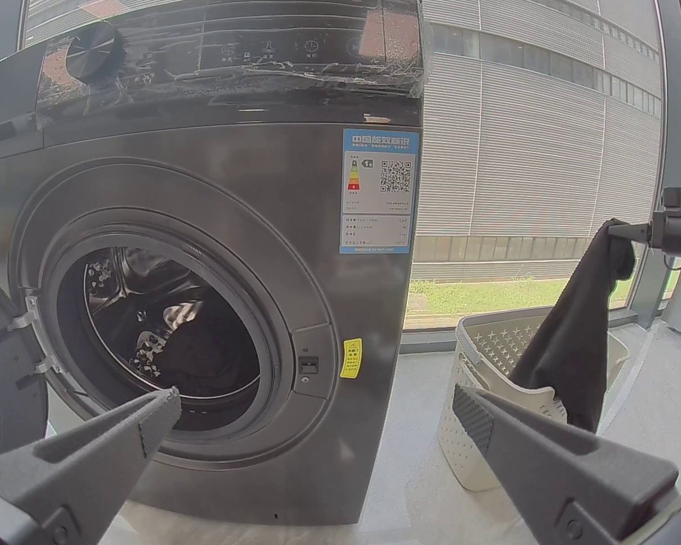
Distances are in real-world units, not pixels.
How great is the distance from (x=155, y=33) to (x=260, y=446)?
501 mm

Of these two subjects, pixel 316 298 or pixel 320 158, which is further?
pixel 316 298

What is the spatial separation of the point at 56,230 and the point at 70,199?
0.158 feet

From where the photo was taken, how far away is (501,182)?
35.75 inches

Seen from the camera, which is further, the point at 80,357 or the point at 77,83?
the point at 80,357

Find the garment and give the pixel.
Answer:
[574,337]

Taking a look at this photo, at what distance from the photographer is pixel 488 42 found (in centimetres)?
71.5

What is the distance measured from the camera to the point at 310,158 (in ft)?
0.757

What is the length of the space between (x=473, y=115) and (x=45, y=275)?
1.088 metres

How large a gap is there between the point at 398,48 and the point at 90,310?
0.527 meters

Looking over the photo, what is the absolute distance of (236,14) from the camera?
177 mm

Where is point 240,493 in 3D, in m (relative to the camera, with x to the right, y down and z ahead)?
(-0.162, 0.388, 0.423)

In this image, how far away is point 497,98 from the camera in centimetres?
79.3

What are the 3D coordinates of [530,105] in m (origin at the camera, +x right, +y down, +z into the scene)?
(0.665, -0.547, 0.809)

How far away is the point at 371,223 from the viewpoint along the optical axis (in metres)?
0.259

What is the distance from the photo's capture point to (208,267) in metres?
0.266

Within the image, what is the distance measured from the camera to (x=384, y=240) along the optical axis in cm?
26.6

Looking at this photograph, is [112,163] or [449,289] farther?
[449,289]
